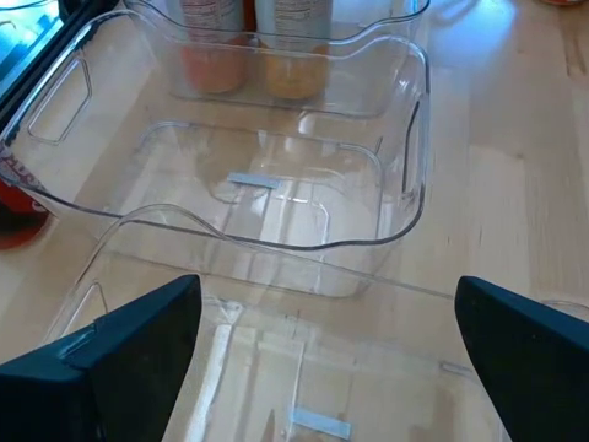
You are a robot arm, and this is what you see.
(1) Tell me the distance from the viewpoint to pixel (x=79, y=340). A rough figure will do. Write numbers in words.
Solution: seven centimetres
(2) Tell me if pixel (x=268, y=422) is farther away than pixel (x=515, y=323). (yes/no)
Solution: yes
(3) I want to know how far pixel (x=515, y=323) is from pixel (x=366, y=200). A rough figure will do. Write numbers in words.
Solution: twenty-six centimetres
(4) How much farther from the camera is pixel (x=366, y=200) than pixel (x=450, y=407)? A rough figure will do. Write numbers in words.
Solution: eight centimetres
